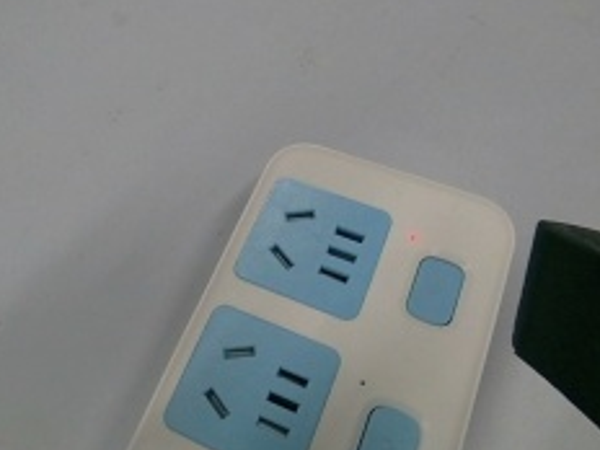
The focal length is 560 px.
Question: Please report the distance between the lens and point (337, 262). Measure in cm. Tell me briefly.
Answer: Roughly 15.3 cm from the viewpoint.

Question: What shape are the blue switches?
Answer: They are rectangles with rounded corners.

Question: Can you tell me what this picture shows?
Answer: A white power strip with light blue socket panels and switches lies on a plain grey surface, with a dark object at the right edge.

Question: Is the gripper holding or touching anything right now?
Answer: Nothing that can be seen.

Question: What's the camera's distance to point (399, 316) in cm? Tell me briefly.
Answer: About 14.7 cm.

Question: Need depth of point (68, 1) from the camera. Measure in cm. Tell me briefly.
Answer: Roughly 23.1 cm.

